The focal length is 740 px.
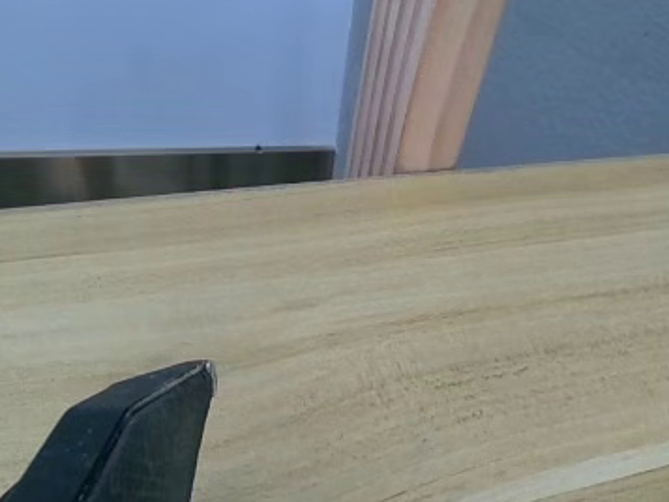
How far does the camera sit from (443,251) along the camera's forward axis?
19.0cm

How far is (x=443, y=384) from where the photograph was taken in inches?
6.37

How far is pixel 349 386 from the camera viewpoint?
160mm

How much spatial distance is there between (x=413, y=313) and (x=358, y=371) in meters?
0.021

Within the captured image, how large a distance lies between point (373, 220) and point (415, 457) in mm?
69

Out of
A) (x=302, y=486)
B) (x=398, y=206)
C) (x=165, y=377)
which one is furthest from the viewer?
(x=398, y=206)

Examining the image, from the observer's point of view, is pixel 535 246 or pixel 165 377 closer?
pixel 165 377

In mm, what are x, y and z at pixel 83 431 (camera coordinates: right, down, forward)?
(-26, 19, 77)

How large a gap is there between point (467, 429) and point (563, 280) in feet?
0.174

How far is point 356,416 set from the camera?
0.510 feet

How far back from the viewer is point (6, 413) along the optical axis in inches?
6.12

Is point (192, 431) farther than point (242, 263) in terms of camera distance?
No

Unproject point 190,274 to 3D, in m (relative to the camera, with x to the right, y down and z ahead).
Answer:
(-0.034, 0.006, 0.181)

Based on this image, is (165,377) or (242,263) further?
(242,263)

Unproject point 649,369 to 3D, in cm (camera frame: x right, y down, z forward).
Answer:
(7.4, 2.8, 16.5)

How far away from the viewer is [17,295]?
0.577 ft

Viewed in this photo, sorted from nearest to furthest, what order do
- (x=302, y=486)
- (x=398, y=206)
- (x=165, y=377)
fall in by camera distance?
(x=165, y=377) < (x=302, y=486) < (x=398, y=206)

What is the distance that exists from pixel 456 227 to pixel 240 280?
5.9 cm

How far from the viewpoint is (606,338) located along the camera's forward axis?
171 mm

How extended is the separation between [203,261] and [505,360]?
77mm

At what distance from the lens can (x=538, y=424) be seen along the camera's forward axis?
15.6 cm

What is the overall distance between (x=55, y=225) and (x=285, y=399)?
0.077 metres

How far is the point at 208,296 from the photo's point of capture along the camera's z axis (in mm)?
176
